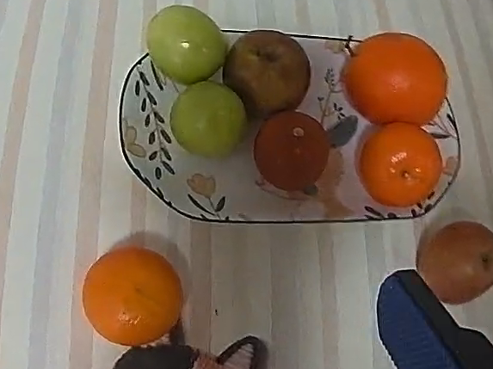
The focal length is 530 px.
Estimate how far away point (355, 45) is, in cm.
42.0
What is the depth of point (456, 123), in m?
0.43
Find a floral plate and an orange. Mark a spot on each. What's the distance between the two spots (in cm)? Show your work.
Floral plate: at (199, 187), depth ≈ 37.5 cm
Orange: at (132, 288), depth ≈ 30.4 cm
Difference in the image plane ≈ 6.8 cm
Depth difference = 37.5 - 30.4 = 7.1 cm
Total distance = √(difference in the image plane² + depth difference²) = √(6.8² + 7.1²) = 9.8 cm
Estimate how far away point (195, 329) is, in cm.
34.1
